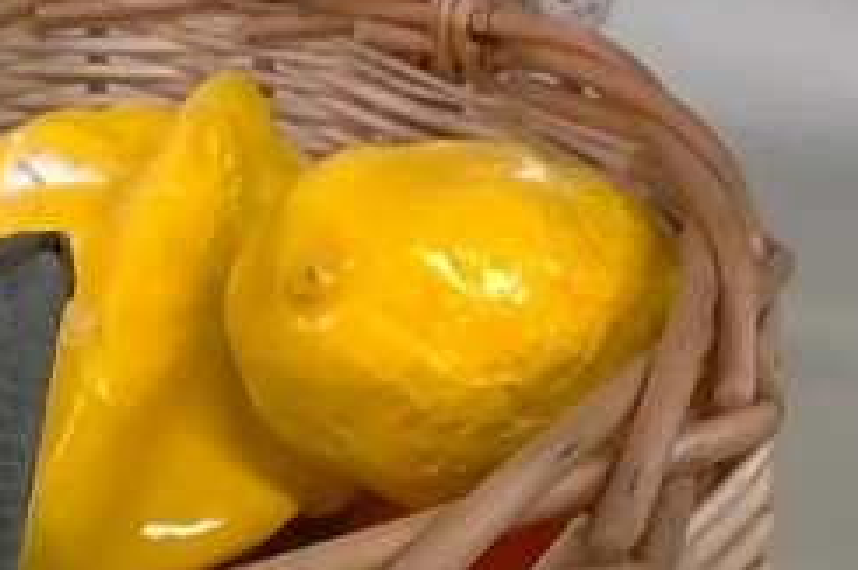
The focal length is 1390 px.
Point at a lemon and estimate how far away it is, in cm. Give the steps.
Position in the image: (436, 295)
Edge pixels: (270, 426), (586, 171)
Size in the image = √((586 - 270)² + (426 - 171)²) = 406 px
Real size ≈ 5.4 cm
Distance from the camera = focal length · real size / size in the image = 1390 · 5.4 / 406 = 18.5 cm
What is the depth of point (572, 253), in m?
0.173
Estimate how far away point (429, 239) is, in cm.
17.2
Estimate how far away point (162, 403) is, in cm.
18.7
